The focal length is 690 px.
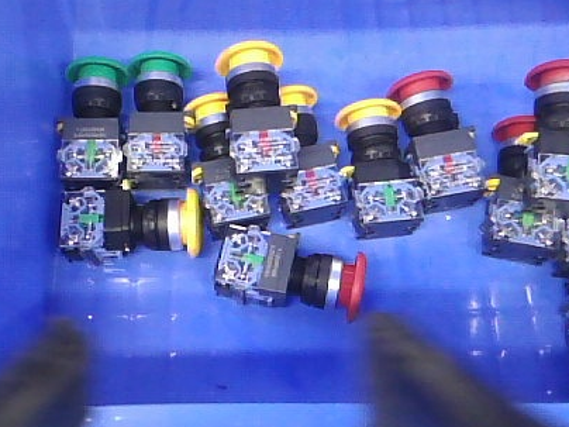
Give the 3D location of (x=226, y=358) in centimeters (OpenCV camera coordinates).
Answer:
(-3.2, 7.8, 37.1)

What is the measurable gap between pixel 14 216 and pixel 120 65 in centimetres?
12.3

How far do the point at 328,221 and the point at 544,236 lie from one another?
11.3 centimetres

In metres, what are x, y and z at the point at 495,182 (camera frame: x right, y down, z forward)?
(0.114, -0.017, 0.392)

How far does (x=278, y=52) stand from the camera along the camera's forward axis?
384 millimetres

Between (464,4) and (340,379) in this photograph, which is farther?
(464,4)

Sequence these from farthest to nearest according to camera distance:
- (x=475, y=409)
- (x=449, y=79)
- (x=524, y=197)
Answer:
1. (x=449, y=79)
2. (x=524, y=197)
3. (x=475, y=409)

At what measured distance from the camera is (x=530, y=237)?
37.9cm

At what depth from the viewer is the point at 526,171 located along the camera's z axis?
39.2 cm

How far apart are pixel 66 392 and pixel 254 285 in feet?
0.862

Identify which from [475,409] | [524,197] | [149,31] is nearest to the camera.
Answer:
[475,409]

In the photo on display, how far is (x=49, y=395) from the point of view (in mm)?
92

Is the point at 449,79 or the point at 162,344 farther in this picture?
the point at 449,79

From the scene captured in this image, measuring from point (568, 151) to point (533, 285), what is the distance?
0.077 m

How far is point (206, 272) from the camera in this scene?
38.6 centimetres

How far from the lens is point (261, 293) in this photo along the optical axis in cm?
36.4

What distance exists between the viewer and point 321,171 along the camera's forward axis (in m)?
0.387

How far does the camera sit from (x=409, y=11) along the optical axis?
0.462 metres

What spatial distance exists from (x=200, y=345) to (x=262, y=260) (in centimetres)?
5.9

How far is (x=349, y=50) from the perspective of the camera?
450 millimetres

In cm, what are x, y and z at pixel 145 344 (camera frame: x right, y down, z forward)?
(-7.5, 7.1, 37.1)

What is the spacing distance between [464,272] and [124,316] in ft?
0.624

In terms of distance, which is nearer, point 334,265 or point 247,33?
point 334,265
